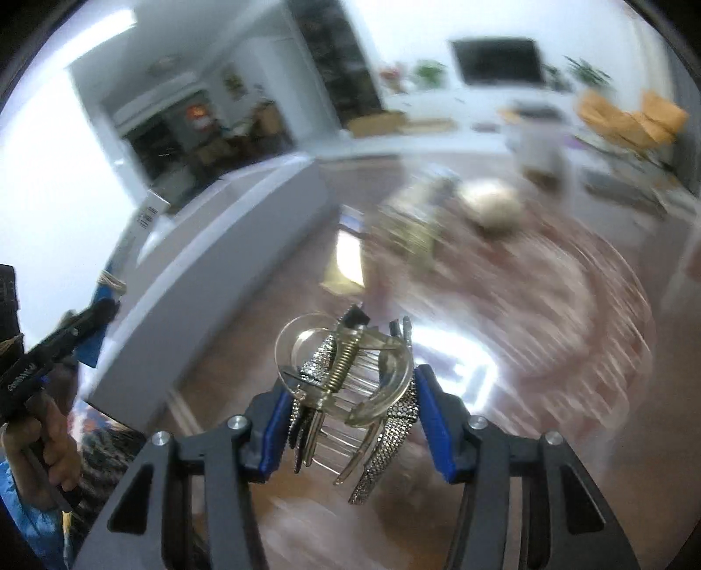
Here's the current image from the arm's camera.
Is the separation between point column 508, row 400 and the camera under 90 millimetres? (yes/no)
No
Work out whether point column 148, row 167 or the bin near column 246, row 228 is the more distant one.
Point column 148, row 167
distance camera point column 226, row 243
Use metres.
Approx. 0.330 metres
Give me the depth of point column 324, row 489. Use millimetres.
Approx. 154 millimetres
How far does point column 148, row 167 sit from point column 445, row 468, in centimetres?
Approx. 496.3 centimetres
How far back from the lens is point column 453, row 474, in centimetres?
Approx. 6.0 centimetres
